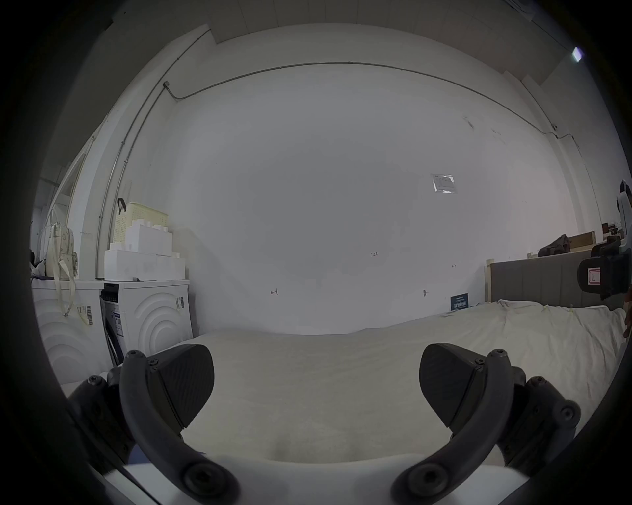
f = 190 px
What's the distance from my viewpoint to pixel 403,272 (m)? 1.120 m
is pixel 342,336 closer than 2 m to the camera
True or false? True
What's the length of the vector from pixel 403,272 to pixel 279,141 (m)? 1.305 m
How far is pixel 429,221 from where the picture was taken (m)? 1.150 m
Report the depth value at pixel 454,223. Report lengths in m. 1.140 m
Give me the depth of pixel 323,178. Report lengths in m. 1.209 m
